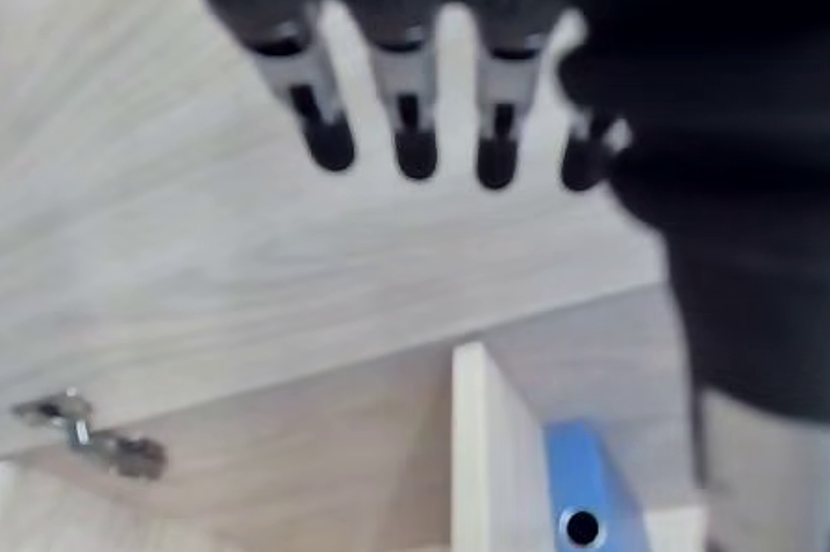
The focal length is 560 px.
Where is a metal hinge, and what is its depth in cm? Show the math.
Location: (138, 458)
Edge pixels: (37, 398), (161, 473)
Size in the image = sqrt((161 - 37)**2 + (473 - 398)**2) = 145 px
Actual size ~ 9.7 cm
Distance from the camera = focal length * actual size / size in the image = 560 * 9.7 / 145 = 37.5 cm
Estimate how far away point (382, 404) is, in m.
0.36
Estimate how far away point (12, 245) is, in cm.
25.7
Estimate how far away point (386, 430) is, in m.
0.39
